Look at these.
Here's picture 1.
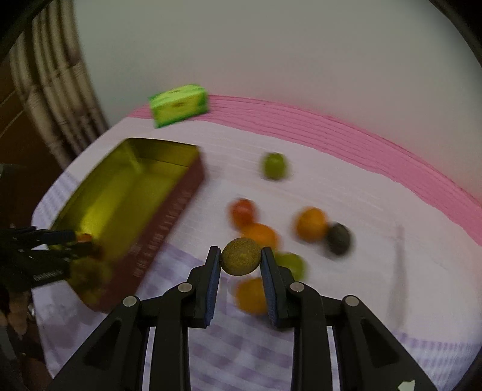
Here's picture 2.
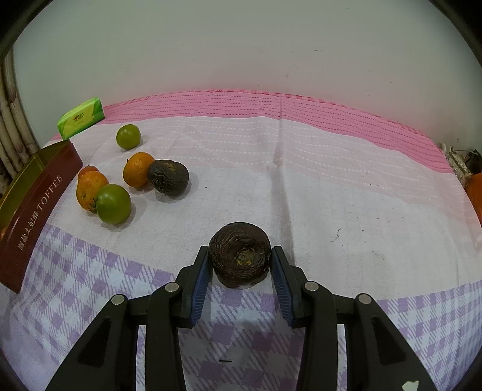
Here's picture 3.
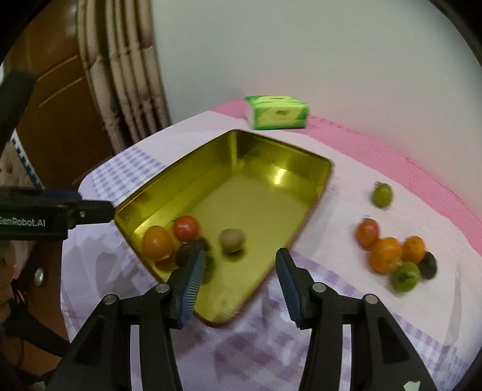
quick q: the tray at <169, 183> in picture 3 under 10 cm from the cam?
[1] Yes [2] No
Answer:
[2] No
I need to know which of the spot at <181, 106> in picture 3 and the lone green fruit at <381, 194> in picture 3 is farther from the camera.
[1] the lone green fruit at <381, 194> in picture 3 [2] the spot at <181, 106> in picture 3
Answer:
[2] the spot at <181, 106> in picture 3
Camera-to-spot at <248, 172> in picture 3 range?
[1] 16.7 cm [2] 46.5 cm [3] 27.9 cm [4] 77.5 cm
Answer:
[3] 27.9 cm
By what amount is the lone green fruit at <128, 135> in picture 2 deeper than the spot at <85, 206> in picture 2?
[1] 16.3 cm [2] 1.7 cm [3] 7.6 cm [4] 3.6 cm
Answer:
[3] 7.6 cm
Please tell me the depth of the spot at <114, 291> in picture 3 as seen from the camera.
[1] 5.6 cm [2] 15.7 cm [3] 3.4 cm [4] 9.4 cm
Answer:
[2] 15.7 cm
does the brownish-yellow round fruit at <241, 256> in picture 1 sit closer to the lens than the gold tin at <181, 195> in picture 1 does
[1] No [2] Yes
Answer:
[2] Yes
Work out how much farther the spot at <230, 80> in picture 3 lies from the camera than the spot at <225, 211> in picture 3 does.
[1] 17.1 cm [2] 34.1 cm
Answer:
[2] 34.1 cm
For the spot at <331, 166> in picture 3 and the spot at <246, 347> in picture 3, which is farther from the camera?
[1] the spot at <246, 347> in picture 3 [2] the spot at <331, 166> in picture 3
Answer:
[2] the spot at <331, 166> in picture 3
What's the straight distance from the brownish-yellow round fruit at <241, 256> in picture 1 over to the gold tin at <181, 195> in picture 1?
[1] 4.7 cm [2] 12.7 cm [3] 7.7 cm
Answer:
[2] 12.7 cm
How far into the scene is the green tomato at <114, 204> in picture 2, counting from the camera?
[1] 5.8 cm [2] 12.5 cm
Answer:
[2] 12.5 cm
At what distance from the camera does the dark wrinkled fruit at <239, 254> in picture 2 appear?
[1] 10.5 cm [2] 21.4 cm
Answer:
[1] 10.5 cm
